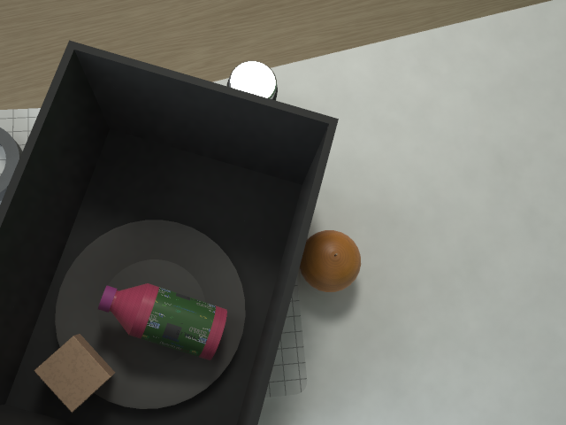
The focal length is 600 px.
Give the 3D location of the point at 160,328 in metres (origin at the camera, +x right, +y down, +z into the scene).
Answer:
(-0.144, 0.136, 0.705)

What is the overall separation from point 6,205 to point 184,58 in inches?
44.34

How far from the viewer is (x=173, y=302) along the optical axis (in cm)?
71.7

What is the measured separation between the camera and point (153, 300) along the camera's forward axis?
708 mm

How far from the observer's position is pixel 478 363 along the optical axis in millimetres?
818

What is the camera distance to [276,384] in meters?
0.78

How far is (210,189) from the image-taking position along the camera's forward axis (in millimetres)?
840

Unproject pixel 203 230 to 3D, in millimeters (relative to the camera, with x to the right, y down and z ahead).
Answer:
(-108, 25, 824)

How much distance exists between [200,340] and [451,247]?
0.38 meters

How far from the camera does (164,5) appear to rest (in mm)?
1673

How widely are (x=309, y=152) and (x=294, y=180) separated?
0.370ft

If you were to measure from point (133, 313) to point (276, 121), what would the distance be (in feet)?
0.91

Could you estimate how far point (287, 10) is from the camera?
170.9 centimetres

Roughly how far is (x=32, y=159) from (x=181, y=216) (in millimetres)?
250

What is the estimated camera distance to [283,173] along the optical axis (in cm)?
83.0

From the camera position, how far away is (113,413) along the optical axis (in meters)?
0.75

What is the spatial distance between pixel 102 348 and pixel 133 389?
0.215ft

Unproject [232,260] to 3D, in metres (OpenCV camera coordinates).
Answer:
(-0.069, 0.065, 0.817)
